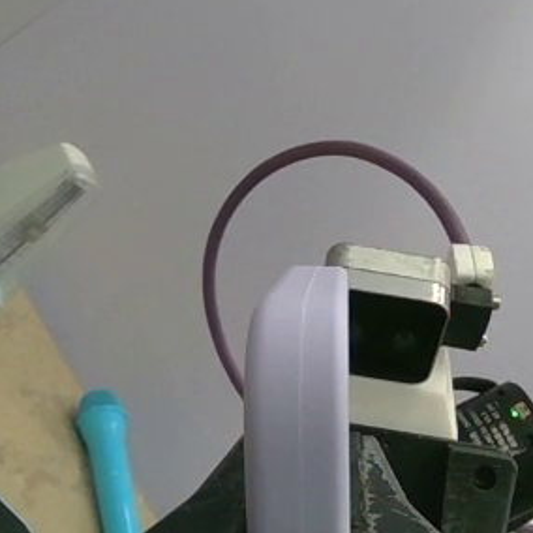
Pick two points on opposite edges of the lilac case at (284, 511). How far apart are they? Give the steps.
Actual size ≈ 1.2 cm
Edges: (246, 511), (348, 511)
Size in pixels = 348 - 246 = 102 px
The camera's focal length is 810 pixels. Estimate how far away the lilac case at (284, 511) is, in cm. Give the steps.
Distance = focal length * actual size / size in pixels = 810 * 1.2 / 102 = 9.5 cm
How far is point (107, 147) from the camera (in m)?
0.919
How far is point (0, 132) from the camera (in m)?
0.938
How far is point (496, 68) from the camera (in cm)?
87.0
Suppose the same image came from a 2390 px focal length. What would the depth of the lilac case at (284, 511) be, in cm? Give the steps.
Distance = focal length * actual size / size in pixels = 2390 * 1.2 / 102 = 28.1 cm
